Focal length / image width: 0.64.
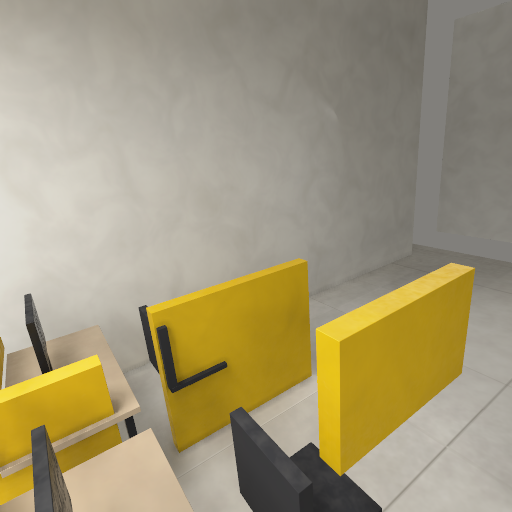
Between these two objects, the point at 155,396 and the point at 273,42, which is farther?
the point at 273,42

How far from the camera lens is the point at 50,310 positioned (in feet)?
7.919

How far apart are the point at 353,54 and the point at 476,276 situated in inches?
116.48

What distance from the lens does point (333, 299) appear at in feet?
12.535

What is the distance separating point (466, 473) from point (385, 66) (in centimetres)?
394.7

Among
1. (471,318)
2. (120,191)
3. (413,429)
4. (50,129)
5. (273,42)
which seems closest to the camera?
(413,429)

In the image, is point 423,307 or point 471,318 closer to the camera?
point 423,307

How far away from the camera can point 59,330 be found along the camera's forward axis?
8.123 ft

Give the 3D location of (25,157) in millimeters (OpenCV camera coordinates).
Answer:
(-1479, -632, 2146)

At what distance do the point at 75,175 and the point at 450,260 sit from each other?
182.92 inches

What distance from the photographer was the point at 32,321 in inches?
55.10

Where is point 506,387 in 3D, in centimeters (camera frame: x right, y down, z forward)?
(173.8, 91.2, 232.0)

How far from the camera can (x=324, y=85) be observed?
133.99 inches

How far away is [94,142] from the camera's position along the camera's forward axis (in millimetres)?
2348

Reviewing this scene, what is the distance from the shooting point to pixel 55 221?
91.13 inches

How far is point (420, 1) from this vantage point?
12.976ft

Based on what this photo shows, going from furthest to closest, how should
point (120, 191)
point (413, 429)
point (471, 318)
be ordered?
point (471, 318), point (120, 191), point (413, 429)

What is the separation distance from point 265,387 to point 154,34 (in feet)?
8.683

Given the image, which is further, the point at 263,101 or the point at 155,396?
the point at 263,101

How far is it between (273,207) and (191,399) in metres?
1.995

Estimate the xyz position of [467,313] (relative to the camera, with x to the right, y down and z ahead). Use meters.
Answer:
(0.835, 0.227, 1.320)

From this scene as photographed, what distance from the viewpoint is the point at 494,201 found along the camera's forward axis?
17.086 ft

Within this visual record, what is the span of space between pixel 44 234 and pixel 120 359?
1170mm
